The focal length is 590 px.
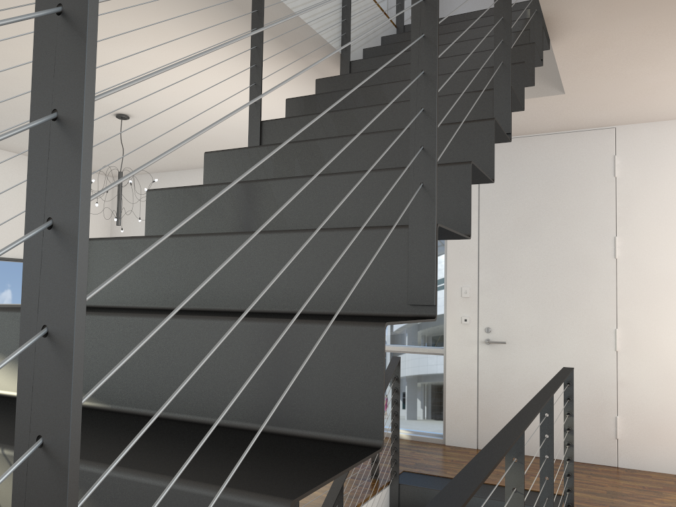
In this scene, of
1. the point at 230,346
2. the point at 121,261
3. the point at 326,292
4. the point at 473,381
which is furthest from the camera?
the point at 473,381

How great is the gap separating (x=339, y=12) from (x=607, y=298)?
2.46 meters

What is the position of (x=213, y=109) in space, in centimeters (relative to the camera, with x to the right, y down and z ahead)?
(-78, -99, 366)

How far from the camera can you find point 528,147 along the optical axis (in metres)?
4.06

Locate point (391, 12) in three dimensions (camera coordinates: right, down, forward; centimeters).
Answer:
(33, -158, 360)

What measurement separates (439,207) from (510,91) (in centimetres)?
64

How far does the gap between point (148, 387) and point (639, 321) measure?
139 inches

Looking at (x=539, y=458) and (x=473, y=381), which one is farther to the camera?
(x=473, y=381)

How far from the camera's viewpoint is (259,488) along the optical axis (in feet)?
1.98

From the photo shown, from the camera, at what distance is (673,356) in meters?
3.61

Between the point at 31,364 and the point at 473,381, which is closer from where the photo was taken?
the point at 31,364

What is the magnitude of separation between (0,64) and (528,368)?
362cm

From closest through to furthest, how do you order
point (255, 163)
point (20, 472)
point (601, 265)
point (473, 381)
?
point (20, 472)
point (255, 163)
point (601, 265)
point (473, 381)

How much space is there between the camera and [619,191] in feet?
12.5

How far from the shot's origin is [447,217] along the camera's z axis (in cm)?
127

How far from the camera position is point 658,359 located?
12.0ft

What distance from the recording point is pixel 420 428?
14.4 feet

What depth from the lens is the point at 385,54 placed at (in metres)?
2.97

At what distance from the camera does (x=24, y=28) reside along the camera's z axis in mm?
2582

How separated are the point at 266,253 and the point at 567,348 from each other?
3226mm

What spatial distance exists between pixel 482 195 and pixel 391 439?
1868mm

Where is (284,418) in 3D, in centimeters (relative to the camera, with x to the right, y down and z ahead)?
(-8, 22, 85)

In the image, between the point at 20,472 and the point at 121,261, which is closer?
the point at 20,472
